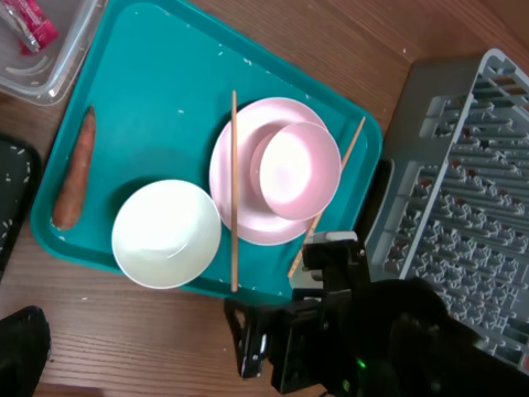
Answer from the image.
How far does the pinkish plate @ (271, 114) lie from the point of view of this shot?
44.3 cm

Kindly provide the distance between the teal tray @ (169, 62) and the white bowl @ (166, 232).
18.9 cm

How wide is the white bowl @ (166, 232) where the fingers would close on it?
11.9 cm

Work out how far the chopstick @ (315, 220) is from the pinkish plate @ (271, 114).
15.3 cm

